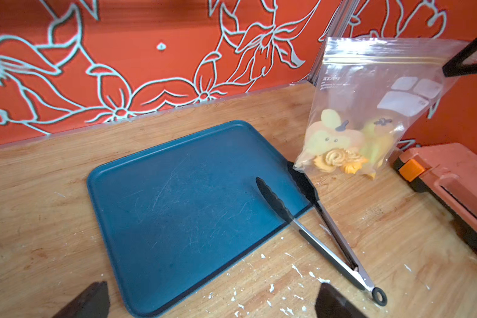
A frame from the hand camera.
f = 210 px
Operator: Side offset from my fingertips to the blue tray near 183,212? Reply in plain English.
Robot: Close to 5.0 centimetres left.
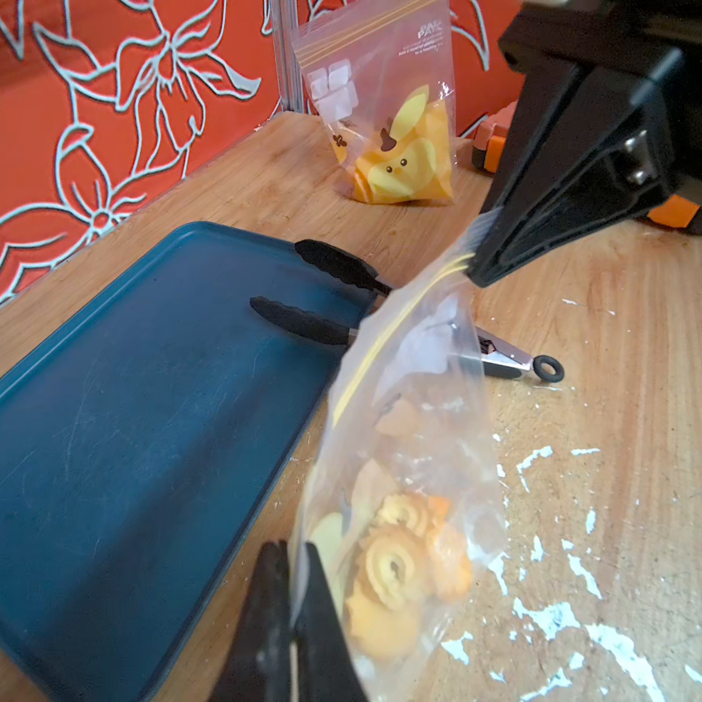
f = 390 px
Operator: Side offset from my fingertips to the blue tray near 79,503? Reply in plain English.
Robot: Close to 15.3 centimetres left.
